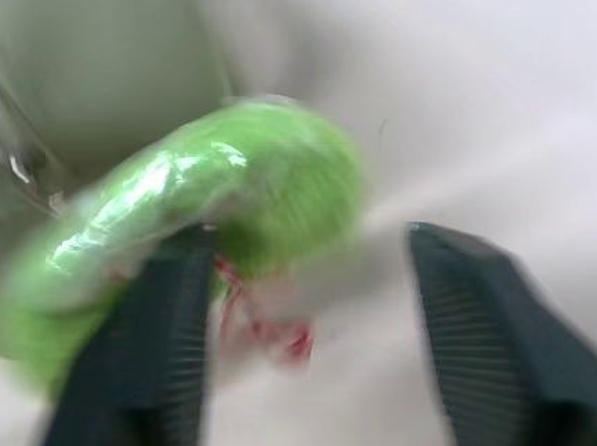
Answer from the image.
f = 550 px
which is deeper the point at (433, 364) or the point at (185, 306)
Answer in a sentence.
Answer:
Looking at the point at (433, 364) and the point at (185, 306), the one further back is the point at (433, 364).
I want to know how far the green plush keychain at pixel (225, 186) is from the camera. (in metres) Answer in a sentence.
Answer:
Looking through the camera, the green plush keychain at pixel (225, 186) is about 0.09 metres away.
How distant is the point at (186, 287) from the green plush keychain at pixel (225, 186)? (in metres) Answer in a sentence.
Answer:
The direct distance between the green plush keychain at pixel (225, 186) and the point at (186, 287) works out to 0.02 metres.
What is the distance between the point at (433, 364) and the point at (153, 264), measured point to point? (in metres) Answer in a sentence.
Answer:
The straight-line distance between the point at (433, 364) and the point at (153, 264) is 0.05 metres.
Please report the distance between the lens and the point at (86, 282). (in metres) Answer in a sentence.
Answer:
The camera depth at the point at (86, 282) is 0.09 metres.
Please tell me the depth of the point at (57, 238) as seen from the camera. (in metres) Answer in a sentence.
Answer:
The camera sees the point at (57, 238) at a depth of 0.09 metres.
